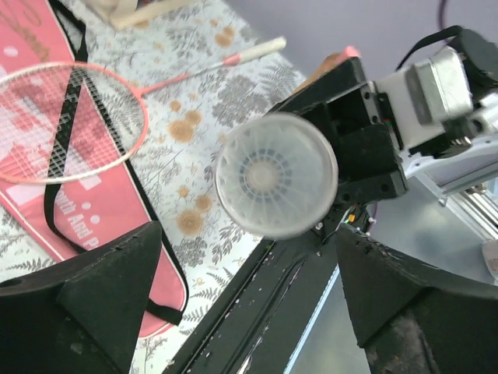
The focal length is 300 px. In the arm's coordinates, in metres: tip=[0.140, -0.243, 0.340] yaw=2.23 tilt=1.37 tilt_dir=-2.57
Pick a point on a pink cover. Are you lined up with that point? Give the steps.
Pink cover: pixel (92, 216)
Going straight down, the gripper lands at: (152, 306)
Offset right in the picture ≈ -0.099 m
Offset up in the picture ≈ 0.109 m
Picture right, in the arm's axes = (cos(yaw), sin(yaw)) = (cos(2.23), sin(2.23)) = (-0.612, 0.790)
Picture up, in the arm's axes = (-sin(yaw), cos(yaw)) = (-0.790, -0.612)
Move = offset right × picture right + offset up × picture up = -0.099 × (-0.612, 0.790) + 0.109 × (-0.790, -0.612) = (-0.026, -0.145) m
Goal = tip + move = (0.140, -0.243) + (-0.026, -0.145) = (0.114, -0.388) m
Distance to move = √((-0.026)² + (-0.145)²) = 0.147 m
Lined up (within 0.02 m)? 0.147 ≥ 0.02, so no
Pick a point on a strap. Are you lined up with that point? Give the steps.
Strap: pixel (170, 315)
Going straight down, the gripper lands at: (152, 306)
Offset right in the picture ≈ 0.021 m
Offset up in the picture ≈ -0.012 m
Picture right, in the arm's axes = (cos(yaw), sin(yaw)) = (cos(2.23), sin(2.23)) = (-0.612, 0.790)
Picture up, in the arm's axes = (-sin(yaw), cos(yaw)) = (-0.790, -0.612)
Move = offset right × picture right + offset up × picture up = 0.021 × (-0.612, 0.790) + (-0.012) × (-0.790, -0.612) = (-0.003, 0.024) m
Goal = tip + move = (0.140, -0.243) + (-0.003, 0.024) = (0.137, -0.219) m
Distance to move = √((-0.003)² + 0.024²) = 0.024 m
Lined up (within 0.02 m)? 0.024 ≥ 0.02, so no
